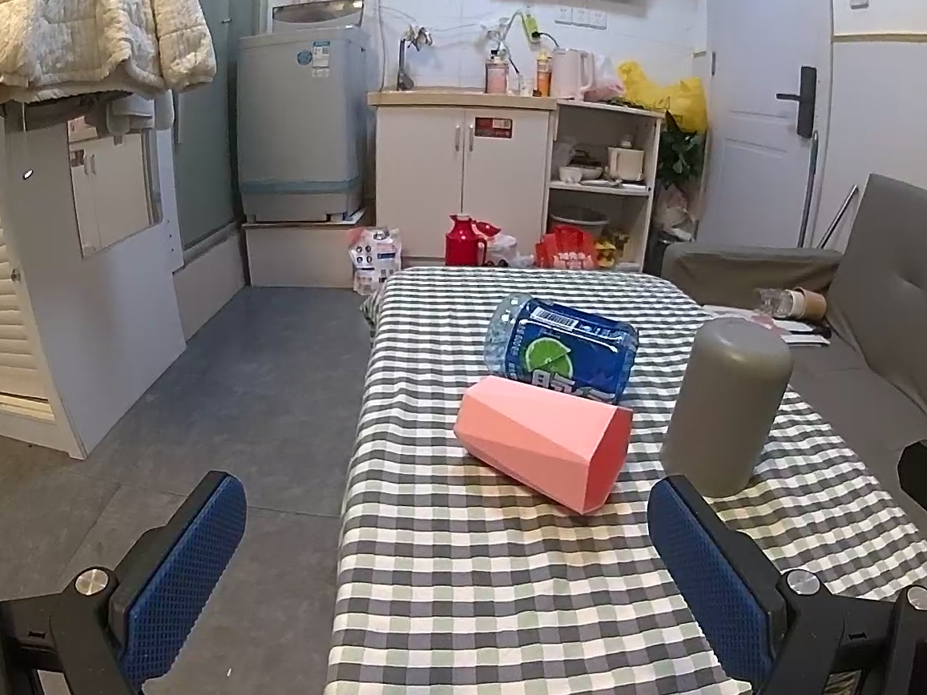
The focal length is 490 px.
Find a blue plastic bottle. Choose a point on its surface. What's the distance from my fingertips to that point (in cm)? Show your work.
Where the fingertips would meet: at (444, 466), depth ≈ 13.1 cm
Blue plastic bottle: at (545, 343), depth ≈ 36.2 cm
Ahead = object depth - fingertip depth = 36.2 - 13.1 = 23.1 cm
Right of the fingertips ≈ 7.4 cm
Down from the fingertips ≈ -3.0 cm
Total distance = √(ahead² + right² + down²) = √(23.1² + 7.4² + (-3.0)²) = 24.4 cm
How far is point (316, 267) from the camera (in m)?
2.031
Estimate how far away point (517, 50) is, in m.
2.053
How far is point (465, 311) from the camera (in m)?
0.539
